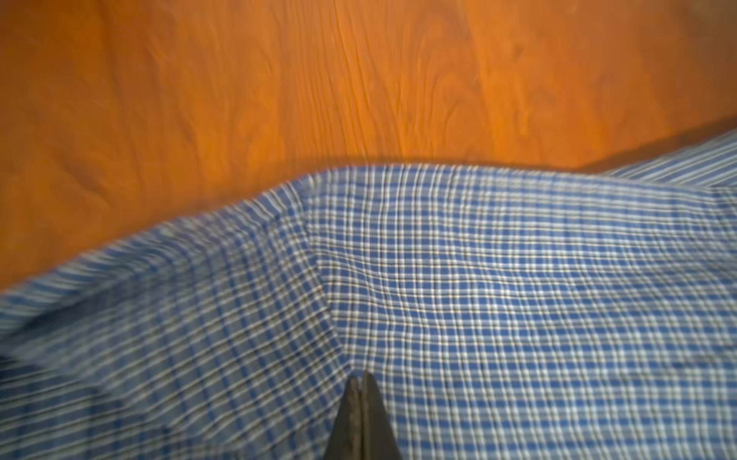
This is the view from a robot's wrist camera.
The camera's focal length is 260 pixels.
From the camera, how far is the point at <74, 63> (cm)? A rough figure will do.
15 centimeters
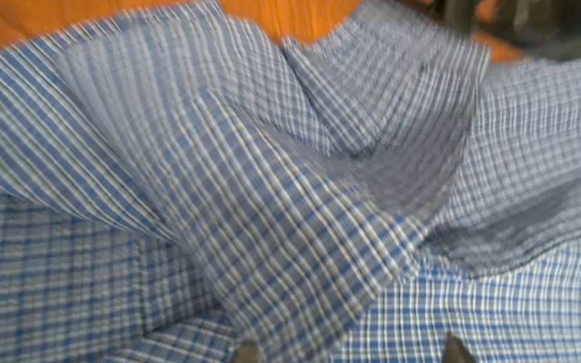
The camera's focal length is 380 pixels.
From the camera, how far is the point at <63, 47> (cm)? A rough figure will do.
22 centimeters
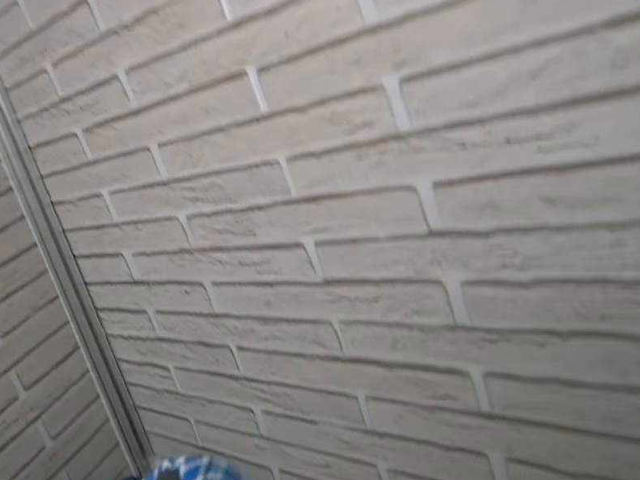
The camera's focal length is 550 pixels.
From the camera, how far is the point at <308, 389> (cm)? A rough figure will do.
68 centimeters
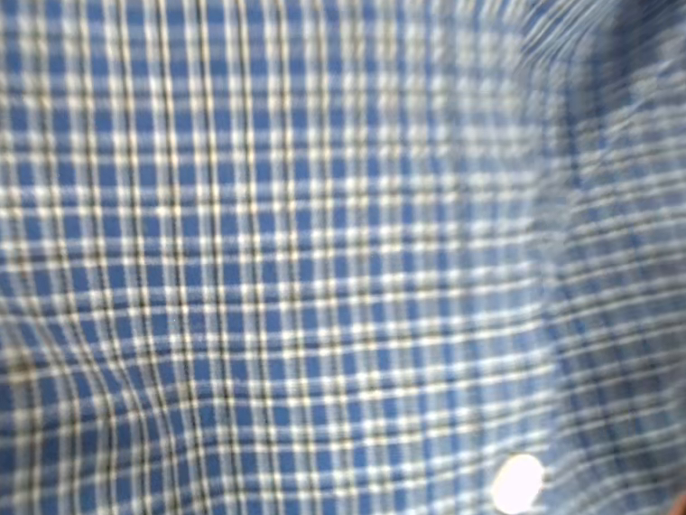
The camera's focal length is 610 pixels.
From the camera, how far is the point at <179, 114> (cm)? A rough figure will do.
11 centimeters
